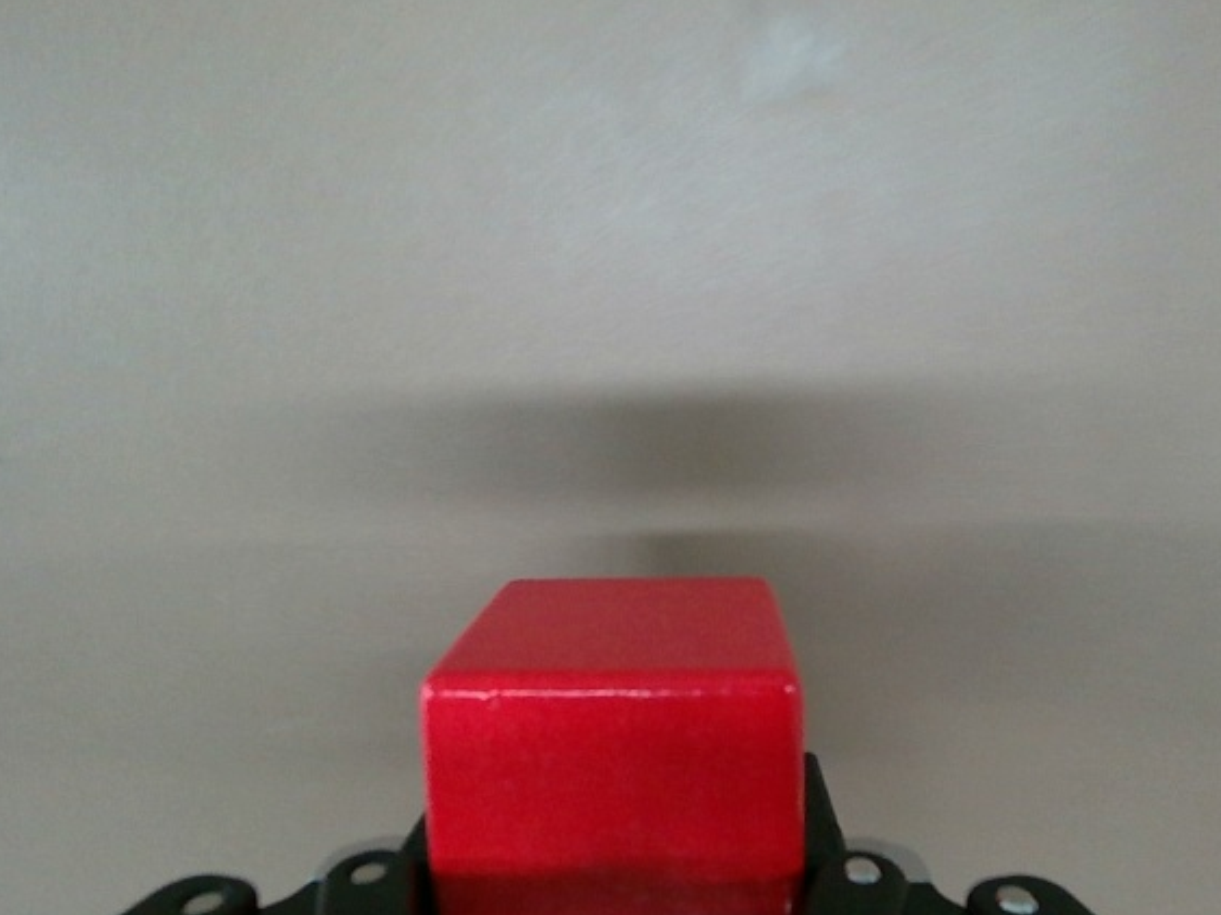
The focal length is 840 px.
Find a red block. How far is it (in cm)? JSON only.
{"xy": [612, 733], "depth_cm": 10.8}
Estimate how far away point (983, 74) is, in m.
0.214
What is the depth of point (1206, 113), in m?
0.215
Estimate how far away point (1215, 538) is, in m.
0.237
